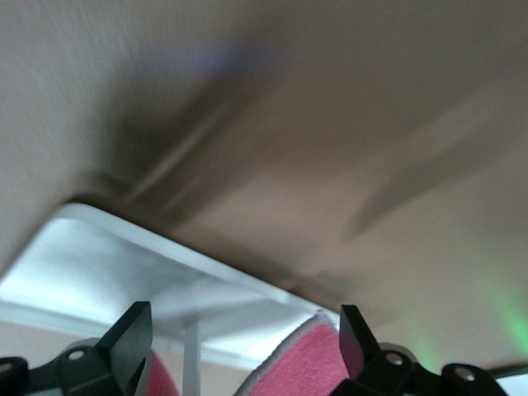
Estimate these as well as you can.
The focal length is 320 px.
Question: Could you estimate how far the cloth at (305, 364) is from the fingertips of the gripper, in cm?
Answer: roughly 4.0 cm

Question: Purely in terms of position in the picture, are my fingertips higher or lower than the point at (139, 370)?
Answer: higher

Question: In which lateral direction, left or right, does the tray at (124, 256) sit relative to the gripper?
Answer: left

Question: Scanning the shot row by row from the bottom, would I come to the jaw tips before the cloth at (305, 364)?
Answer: no

